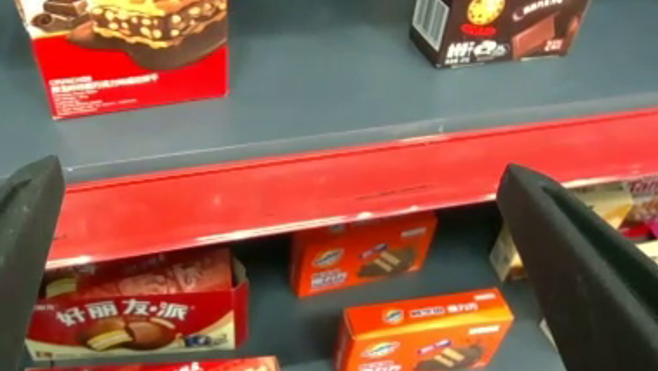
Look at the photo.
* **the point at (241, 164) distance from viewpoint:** 279mm
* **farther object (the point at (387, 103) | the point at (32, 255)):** The point at (387, 103)
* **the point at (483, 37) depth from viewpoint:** 344mm
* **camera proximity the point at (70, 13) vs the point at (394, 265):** The point at (70, 13)
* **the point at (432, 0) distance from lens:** 345mm
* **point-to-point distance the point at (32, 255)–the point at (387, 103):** 247mm
